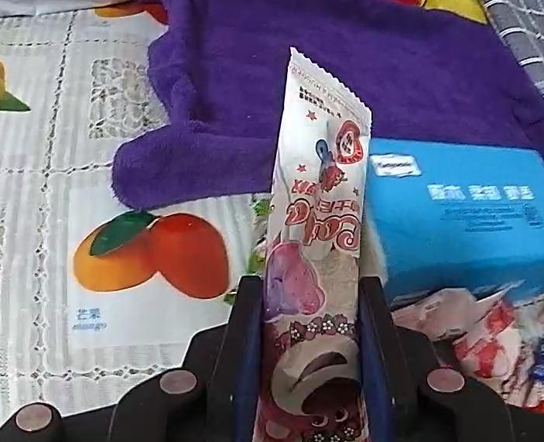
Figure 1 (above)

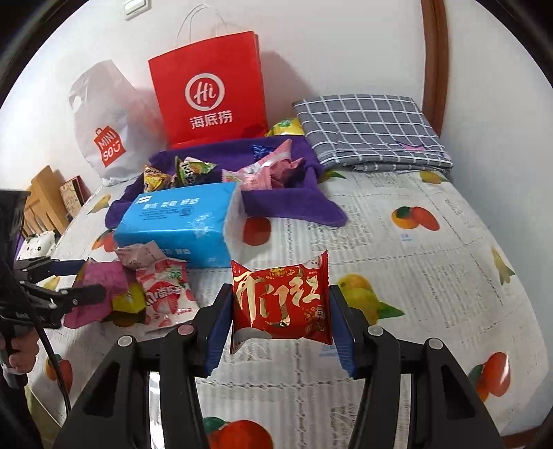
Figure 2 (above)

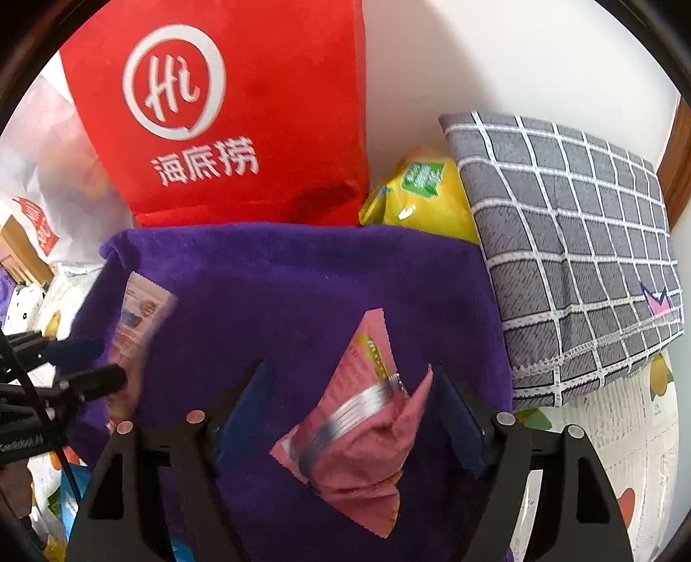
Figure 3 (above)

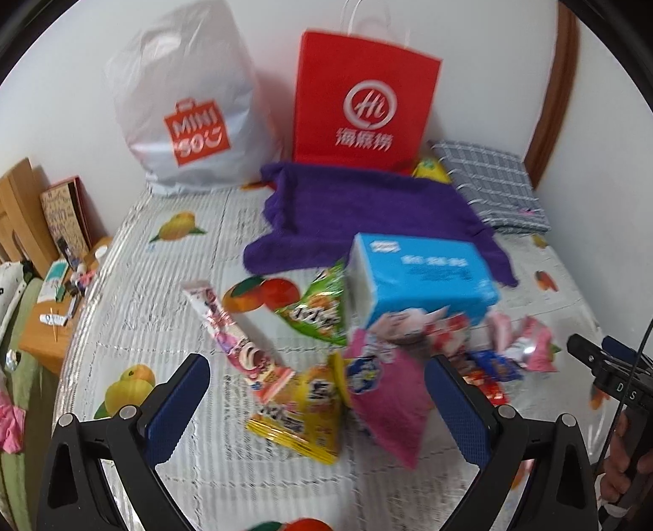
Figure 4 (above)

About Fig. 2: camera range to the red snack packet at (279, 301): 0.102 meters
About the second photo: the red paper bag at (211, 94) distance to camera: 0.340 meters
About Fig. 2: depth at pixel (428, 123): 0.401 meters
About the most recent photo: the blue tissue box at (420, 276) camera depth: 0.229 meters
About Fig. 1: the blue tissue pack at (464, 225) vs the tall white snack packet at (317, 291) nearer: the tall white snack packet
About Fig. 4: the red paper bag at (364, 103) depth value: 0.352 meters
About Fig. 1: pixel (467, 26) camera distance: 0.432 meters
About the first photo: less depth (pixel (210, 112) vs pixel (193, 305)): pixel (193, 305)
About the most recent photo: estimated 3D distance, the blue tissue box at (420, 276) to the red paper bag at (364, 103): 0.296 meters
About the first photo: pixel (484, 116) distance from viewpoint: 0.391 meters
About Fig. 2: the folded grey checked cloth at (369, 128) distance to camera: 0.394 meters
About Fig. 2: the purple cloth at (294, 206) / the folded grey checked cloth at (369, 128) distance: 0.296 meters
